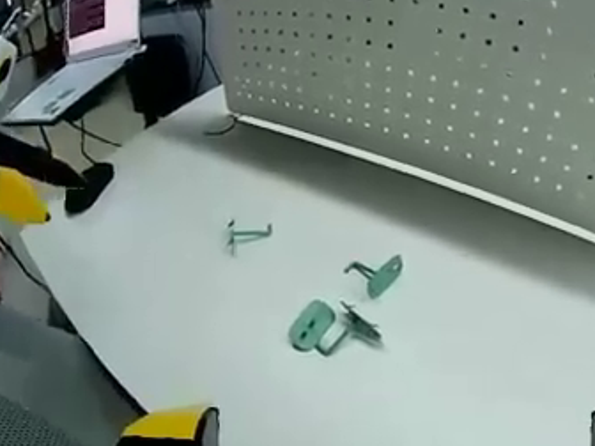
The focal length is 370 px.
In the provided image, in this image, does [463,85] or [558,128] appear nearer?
[558,128]

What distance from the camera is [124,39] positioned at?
0.671m

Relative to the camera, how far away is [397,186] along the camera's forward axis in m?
0.417

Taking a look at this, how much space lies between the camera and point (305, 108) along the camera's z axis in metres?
0.484

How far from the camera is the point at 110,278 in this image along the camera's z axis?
38.1 centimetres

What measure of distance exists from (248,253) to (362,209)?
128mm

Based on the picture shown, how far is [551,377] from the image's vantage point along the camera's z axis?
22.1 cm

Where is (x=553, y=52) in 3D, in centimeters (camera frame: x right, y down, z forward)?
(20.5, -15.2, 23.9)

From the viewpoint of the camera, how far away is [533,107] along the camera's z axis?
281 millimetres

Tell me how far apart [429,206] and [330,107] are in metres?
0.177

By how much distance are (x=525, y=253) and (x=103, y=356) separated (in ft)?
1.387

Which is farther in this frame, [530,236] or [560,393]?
[530,236]

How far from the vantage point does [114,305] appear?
1.155 ft

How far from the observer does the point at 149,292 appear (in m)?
0.357

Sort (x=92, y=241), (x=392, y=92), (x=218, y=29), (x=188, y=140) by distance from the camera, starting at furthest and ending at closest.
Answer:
(x=188, y=140)
(x=218, y=29)
(x=92, y=241)
(x=392, y=92)

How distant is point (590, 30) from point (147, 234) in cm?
49.2

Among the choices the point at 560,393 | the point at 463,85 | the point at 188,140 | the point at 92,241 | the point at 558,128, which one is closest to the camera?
the point at 560,393

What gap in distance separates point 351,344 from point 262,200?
208 mm

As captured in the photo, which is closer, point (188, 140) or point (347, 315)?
point (347, 315)

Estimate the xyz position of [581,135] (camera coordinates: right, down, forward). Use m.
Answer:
(0.251, -0.086, 0.261)

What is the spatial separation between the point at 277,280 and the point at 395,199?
0.527 feet

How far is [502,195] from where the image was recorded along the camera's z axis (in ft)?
1.186

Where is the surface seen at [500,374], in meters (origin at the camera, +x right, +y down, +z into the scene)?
(0.148, 0.117, 0.236)
